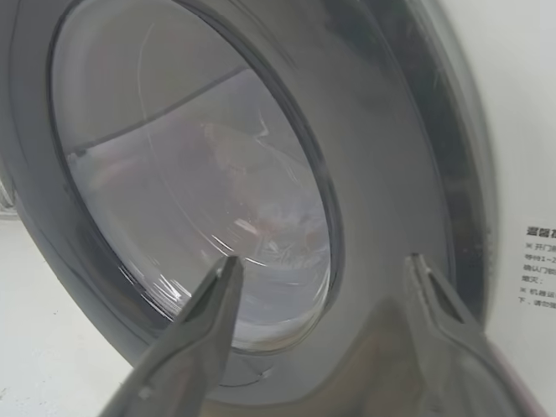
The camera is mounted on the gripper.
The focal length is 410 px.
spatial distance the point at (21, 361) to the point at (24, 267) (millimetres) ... 437
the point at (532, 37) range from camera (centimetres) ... 14
